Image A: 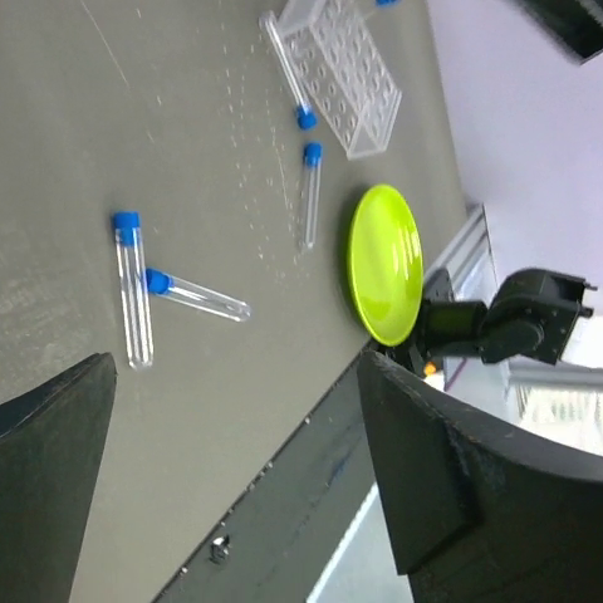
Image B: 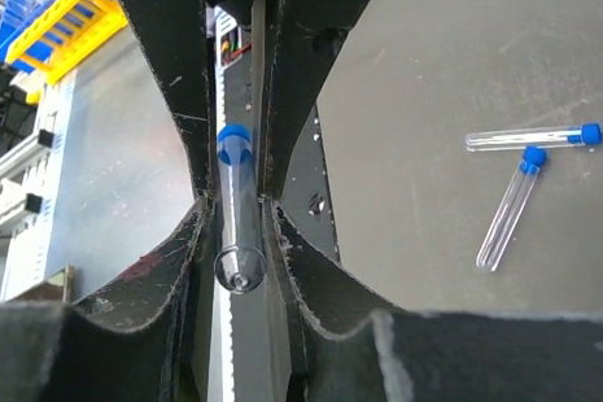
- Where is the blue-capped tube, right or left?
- right
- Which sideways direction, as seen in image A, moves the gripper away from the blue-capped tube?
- right
